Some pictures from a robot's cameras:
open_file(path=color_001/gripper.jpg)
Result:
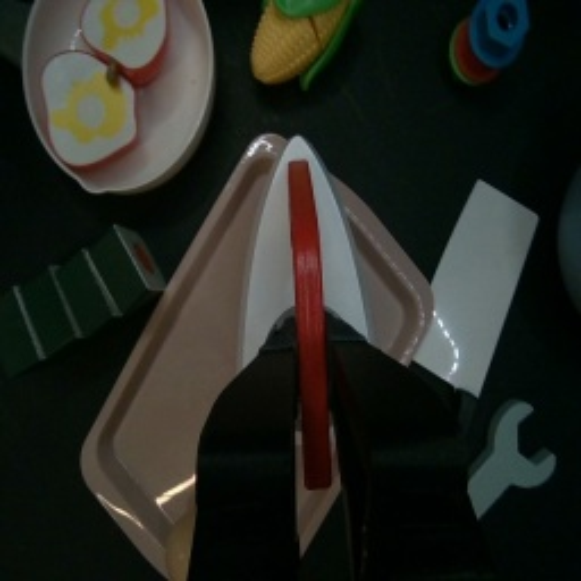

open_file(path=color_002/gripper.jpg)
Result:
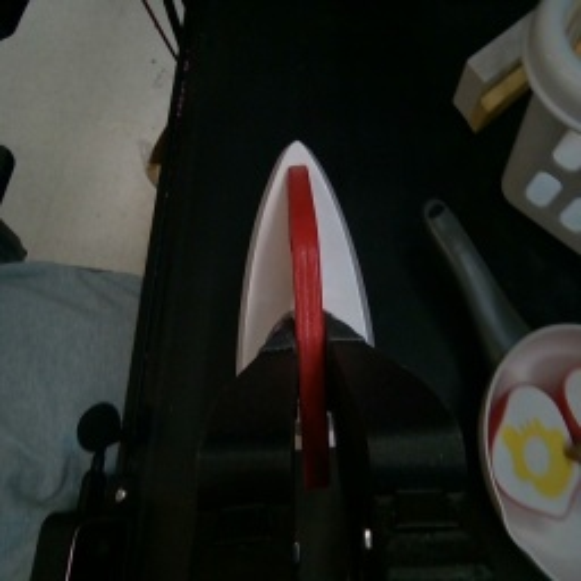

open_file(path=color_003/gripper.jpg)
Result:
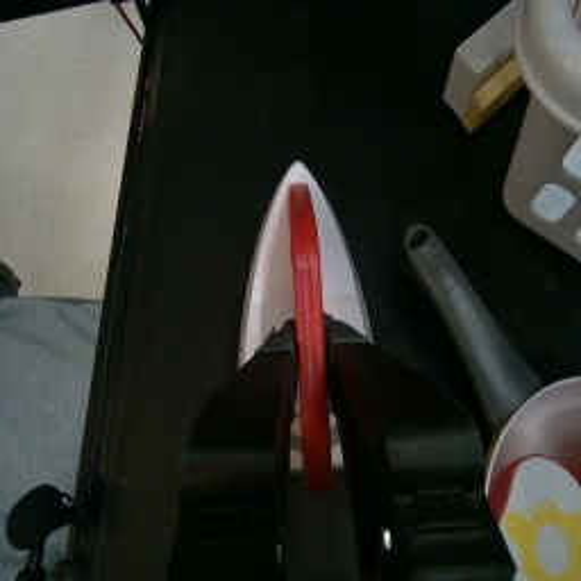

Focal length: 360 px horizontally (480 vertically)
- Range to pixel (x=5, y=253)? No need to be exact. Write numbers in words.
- one thousand one hundred eighty-nine millimetres
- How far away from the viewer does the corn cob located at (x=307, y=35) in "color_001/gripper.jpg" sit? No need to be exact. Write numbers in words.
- two hundred eight millimetres
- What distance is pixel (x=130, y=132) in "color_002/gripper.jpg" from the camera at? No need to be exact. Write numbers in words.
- one thousand two hundred seventy-eight millimetres
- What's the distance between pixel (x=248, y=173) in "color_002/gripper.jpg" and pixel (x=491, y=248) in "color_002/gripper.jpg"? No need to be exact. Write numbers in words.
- two hundred seven millimetres
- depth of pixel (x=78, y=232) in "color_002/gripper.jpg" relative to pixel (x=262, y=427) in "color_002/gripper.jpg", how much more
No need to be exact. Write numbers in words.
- one thousand eighty-three millimetres
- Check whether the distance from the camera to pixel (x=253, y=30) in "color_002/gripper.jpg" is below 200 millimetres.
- nope
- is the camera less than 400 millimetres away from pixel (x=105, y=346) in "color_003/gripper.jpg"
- yep
